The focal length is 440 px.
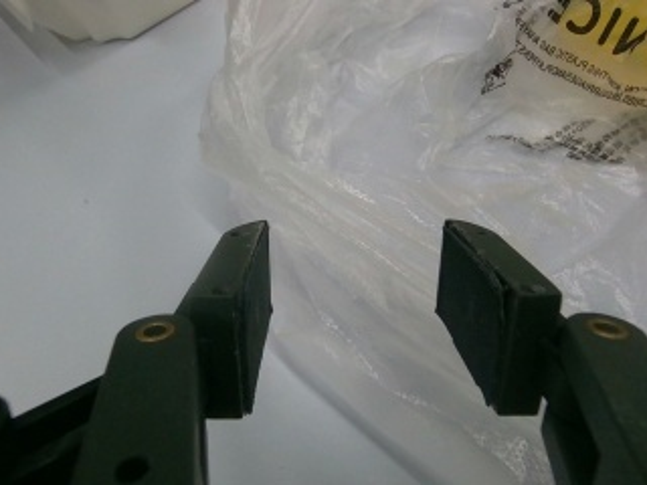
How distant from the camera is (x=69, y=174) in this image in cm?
23.6

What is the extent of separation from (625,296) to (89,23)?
326 mm

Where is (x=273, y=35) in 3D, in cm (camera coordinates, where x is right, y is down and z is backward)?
(-2.6, -10.8, -22.9)

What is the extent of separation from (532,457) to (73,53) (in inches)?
13.64

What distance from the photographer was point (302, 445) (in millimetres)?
144

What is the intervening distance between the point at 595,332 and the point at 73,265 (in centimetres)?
20.7

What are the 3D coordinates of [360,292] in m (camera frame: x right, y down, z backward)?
(0.014, 0.019, -0.168)

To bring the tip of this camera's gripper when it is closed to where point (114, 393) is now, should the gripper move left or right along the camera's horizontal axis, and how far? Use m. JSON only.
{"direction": "left", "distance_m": 0.038}

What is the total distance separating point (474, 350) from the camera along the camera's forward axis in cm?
8.6

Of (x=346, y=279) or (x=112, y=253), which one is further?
(x=112, y=253)

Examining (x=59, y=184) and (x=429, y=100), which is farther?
(x=59, y=184)

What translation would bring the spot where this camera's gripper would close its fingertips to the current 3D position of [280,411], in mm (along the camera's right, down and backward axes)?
(-26, 51, -39)

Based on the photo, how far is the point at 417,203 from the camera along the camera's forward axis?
0.18 metres

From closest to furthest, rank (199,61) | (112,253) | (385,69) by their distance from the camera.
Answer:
(112,253) < (385,69) < (199,61)

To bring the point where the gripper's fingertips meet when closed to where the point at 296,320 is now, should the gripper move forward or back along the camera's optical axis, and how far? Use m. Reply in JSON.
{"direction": "forward", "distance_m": 0.056}

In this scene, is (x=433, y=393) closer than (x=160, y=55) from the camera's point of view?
Yes

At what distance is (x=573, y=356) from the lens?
0.07 meters

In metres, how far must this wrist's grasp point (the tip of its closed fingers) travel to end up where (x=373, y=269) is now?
0.06

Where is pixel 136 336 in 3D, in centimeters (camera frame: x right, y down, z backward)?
(-2.9, 1.5, -6.9)

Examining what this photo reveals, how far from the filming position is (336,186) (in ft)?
0.65

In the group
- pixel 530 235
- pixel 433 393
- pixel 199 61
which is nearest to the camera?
pixel 433 393

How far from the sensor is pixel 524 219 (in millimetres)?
173

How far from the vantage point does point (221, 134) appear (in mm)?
226

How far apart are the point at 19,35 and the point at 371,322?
0.34m

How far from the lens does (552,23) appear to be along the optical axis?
0.595 ft
